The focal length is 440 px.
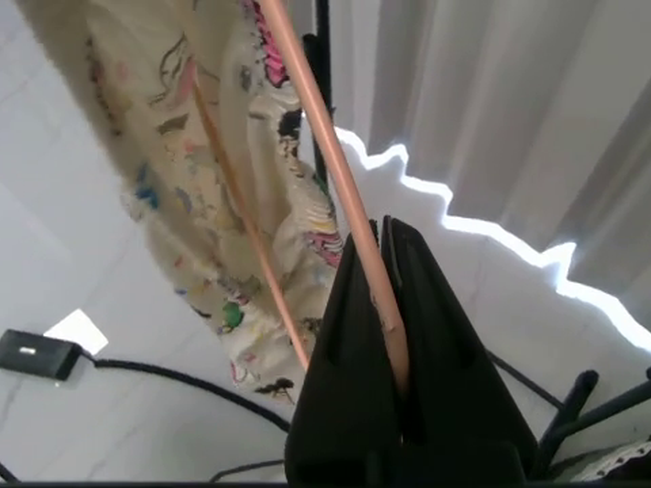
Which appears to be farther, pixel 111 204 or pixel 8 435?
pixel 111 204

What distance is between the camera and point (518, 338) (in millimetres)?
1156

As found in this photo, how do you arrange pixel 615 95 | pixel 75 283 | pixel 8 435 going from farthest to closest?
pixel 75 283 > pixel 8 435 > pixel 615 95

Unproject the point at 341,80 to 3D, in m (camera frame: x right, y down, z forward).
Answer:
(0.050, -0.534, 1.427)

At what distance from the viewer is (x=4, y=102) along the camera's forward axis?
173.1 cm

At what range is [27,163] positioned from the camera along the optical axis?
155.4 centimetres

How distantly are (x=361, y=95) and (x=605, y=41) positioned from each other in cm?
71.5

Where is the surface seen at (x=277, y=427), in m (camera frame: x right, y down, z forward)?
(-0.116, 0.442, 1.054)

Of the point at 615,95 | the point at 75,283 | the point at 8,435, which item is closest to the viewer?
the point at 615,95

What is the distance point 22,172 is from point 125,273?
0.613 m

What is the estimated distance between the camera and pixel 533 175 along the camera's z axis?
3.719 feet

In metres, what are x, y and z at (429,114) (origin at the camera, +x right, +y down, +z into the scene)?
(0.300, -0.377, 1.260)

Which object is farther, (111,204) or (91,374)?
(111,204)

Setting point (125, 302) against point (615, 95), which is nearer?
point (615, 95)

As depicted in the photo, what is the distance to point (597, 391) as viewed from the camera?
1.067m

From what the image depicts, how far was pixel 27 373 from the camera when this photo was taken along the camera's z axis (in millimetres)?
1148

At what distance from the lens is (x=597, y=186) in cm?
101.6

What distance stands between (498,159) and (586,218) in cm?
27.3

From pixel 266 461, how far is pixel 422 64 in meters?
1.084

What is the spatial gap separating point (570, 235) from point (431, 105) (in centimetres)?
52.6

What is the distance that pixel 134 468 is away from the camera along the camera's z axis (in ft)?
3.336

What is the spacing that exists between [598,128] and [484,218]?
0.459 meters

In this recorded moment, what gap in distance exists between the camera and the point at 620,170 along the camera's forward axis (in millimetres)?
952
